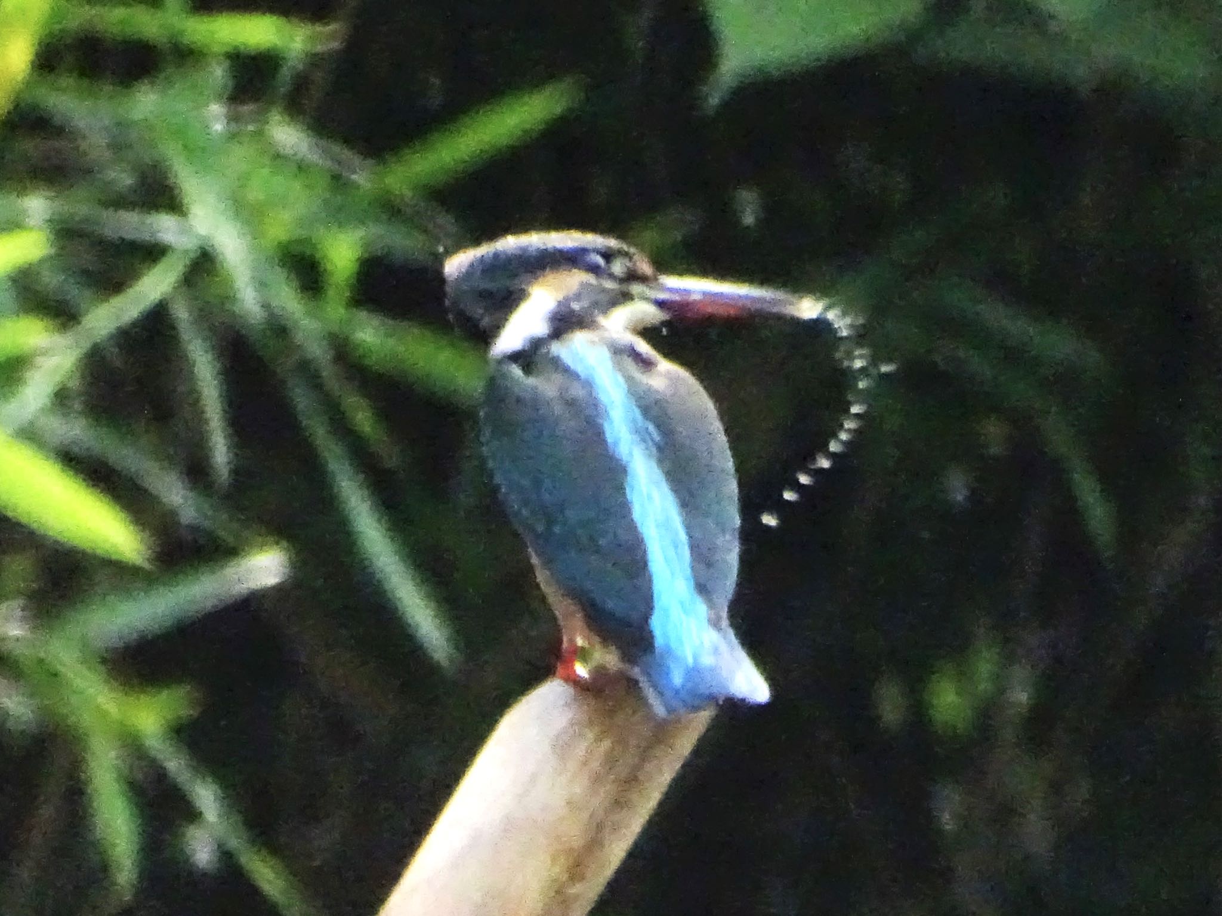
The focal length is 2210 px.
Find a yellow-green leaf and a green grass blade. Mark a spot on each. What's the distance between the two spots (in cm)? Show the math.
Yellow-green leaf: at (113, 808), depth ≈ 51.3 cm
Green grass blade: at (376, 534), depth ≈ 51.5 cm
Offset across the image ≈ 8.8 cm
Depth offset = 51.5 - 51.3 = 0.2 cm
Distance = √(offset across the image² + depth offset²) = √(8.8² + 0.2²) = 8.8 cm
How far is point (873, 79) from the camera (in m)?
0.548
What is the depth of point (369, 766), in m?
0.581
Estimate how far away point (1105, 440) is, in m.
0.558
